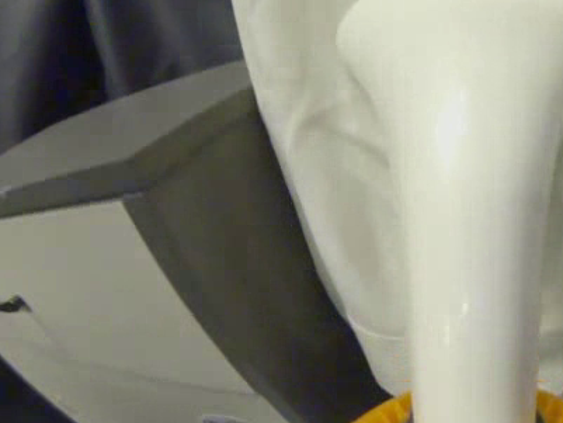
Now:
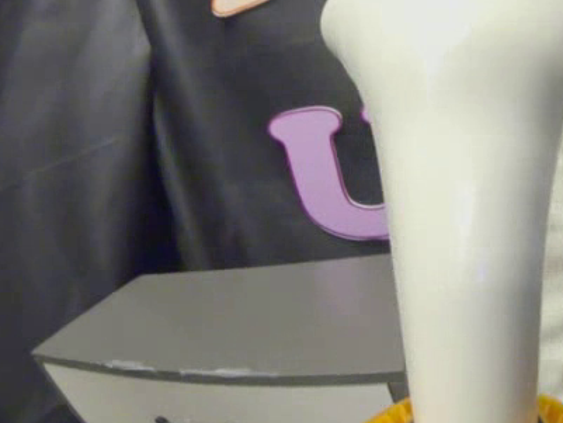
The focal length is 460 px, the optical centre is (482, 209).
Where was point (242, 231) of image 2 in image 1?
[177, 60]
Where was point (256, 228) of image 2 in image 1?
[193, 55]
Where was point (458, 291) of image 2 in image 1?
moved
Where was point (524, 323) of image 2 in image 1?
moved
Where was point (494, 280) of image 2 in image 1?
moved
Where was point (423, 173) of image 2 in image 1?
moved
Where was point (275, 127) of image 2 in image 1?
out of view
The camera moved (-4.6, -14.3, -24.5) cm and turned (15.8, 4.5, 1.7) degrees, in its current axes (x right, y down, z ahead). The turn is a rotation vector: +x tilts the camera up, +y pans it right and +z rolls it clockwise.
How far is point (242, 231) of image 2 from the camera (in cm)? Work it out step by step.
Match in image 1: (177, 60)
Lens distortion: too large to triangulate
Depth ≈ 83.2 cm
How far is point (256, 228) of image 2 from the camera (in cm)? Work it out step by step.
Match in image 1: (193, 55)
Lens distortion: too large to triangulate
Depth ≈ 84.3 cm
